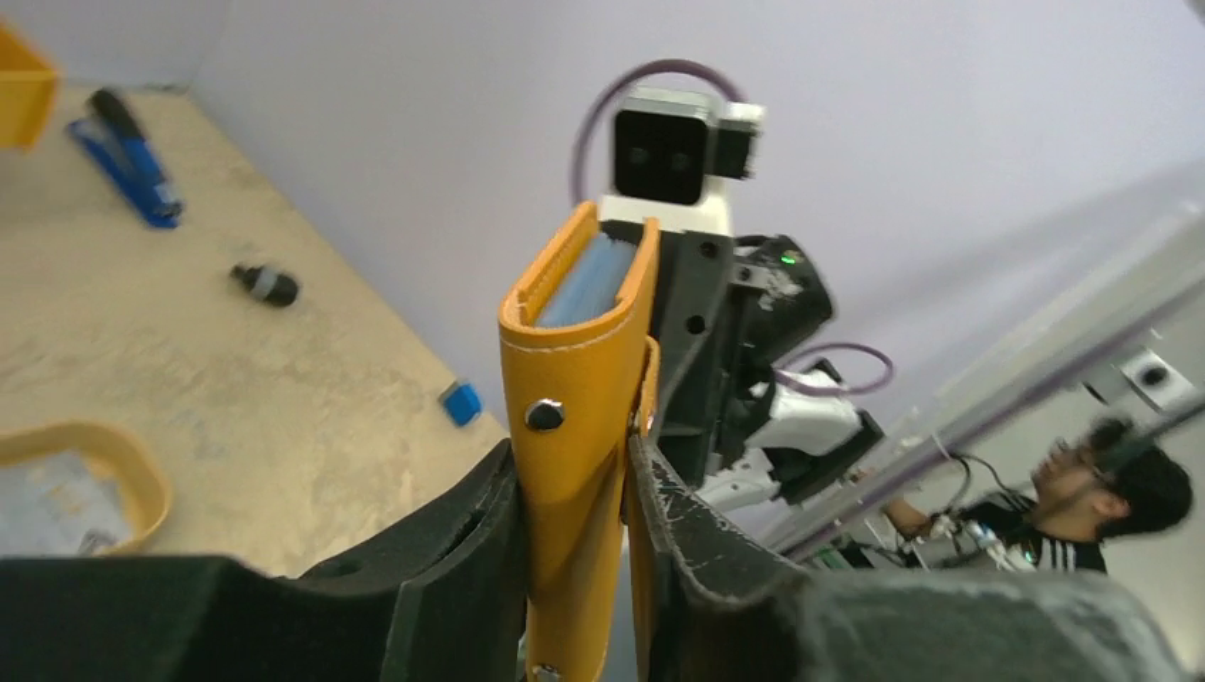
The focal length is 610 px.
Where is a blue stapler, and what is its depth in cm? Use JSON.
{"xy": [111, 135], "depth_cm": 62.8}
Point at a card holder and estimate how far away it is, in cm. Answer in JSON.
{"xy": [574, 351], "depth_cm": 10.8}
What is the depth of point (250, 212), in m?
0.768
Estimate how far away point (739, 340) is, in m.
0.260
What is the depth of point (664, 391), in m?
0.209
